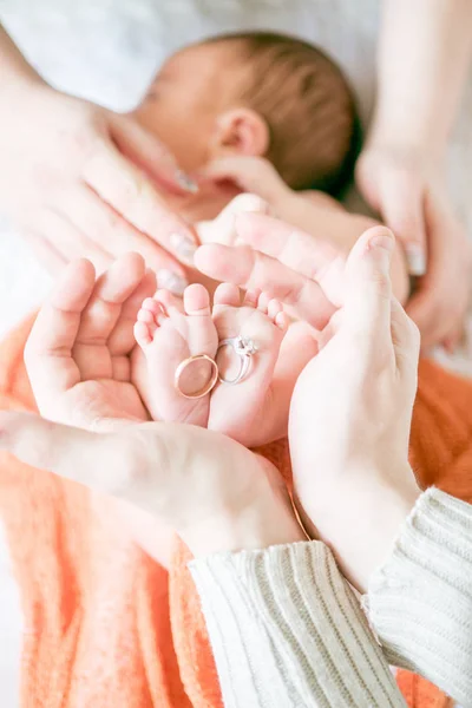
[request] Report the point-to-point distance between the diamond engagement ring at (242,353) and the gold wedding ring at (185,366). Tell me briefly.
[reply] Looks like 2.6 cm.
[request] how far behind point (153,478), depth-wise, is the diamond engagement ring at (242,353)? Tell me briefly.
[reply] It's 6.2 cm deeper.
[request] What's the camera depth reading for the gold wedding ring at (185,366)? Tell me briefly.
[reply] About 44.7 cm.
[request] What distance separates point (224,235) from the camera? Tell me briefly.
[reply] It's roughly 53.3 cm from the lens.
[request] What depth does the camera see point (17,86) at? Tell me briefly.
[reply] Roughly 55.7 cm.
